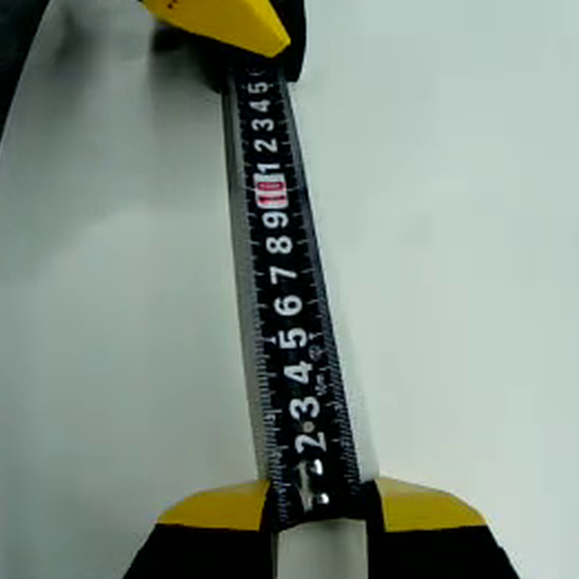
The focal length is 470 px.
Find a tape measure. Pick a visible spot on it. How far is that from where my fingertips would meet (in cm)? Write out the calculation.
Where the fingertips would meet: at (322, 476), depth ≈ 12.5 cm
Tape measure: at (293, 360), depth ≈ 12.8 cm
Ahead = object depth - fingertip depth = 12.8 - 12.5 = 0.3 cm
Right of the fingertips ≈ -0.8 cm
Down from the fingertips ≈ -3.5 cm
Distance = √(ahead² + right² + down²) = √(0.3² + (-0.8)² + (-3.5)²) = 3.6 cm
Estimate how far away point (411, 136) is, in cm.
17.4
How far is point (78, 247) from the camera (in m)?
0.160
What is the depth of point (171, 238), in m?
0.160
